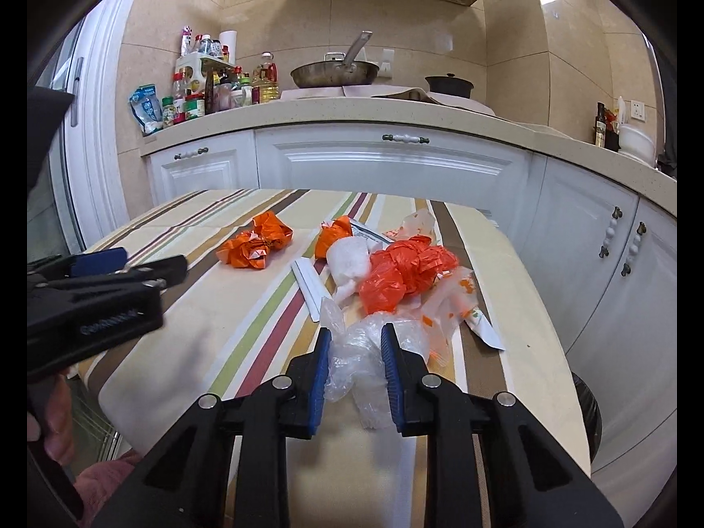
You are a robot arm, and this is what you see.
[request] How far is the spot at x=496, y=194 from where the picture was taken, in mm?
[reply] 641 mm
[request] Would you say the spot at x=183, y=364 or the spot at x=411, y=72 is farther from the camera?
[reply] the spot at x=411, y=72
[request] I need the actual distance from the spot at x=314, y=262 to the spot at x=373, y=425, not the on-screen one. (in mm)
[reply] 180 mm
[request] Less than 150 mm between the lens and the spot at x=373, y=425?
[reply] yes
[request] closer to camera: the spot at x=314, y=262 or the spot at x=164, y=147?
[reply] the spot at x=314, y=262
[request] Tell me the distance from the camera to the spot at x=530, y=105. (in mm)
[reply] 603 mm
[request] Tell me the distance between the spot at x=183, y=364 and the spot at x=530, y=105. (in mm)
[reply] 1149 mm
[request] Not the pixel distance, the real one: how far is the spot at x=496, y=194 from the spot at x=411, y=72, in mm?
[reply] 747 mm
